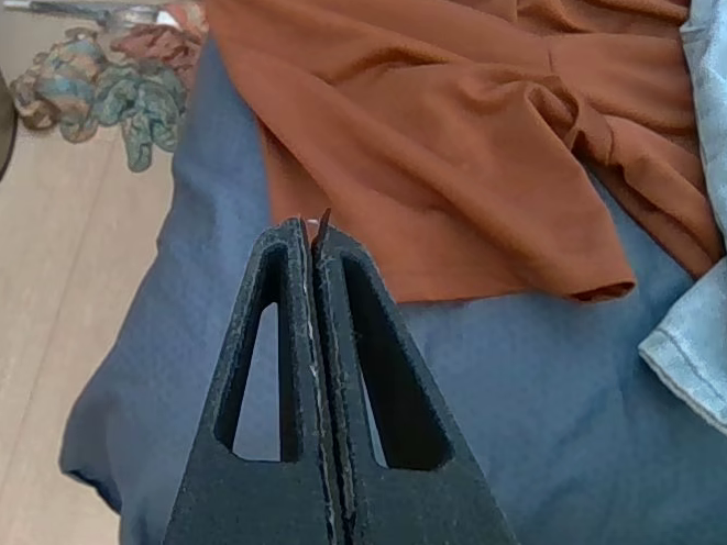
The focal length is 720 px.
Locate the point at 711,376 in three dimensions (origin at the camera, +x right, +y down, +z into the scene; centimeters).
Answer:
(18.4, 5.6, 41.9)

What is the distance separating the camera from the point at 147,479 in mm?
469

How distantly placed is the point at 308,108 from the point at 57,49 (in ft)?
3.686

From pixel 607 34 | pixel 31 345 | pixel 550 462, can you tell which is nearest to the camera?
pixel 550 462

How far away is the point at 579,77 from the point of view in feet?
1.833

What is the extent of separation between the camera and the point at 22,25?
60.35 inches

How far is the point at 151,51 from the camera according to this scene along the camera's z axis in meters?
1.441

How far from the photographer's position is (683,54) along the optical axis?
594mm

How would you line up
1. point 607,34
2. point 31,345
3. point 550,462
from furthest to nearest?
point 31,345 → point 607,34 → point 550,462

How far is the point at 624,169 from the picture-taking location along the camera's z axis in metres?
0.503

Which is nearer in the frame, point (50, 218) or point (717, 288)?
point (717, 288)

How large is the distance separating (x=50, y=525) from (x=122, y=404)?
2.102 ft

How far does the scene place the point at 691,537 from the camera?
0.458m

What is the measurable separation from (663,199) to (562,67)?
13.3 centimetres

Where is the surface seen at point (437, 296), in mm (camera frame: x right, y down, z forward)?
(43, 15, 451)

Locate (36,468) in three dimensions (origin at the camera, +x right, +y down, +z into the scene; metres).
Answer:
(-0.492, 0.298, 1.017)

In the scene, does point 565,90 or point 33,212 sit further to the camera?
point 33,212

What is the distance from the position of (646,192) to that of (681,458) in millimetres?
167

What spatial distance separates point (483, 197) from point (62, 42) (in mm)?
1313

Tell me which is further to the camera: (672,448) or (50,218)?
(50,218)

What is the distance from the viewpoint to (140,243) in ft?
4.111

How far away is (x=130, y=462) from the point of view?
1.567 ft

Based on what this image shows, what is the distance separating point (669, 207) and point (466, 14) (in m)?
0.208
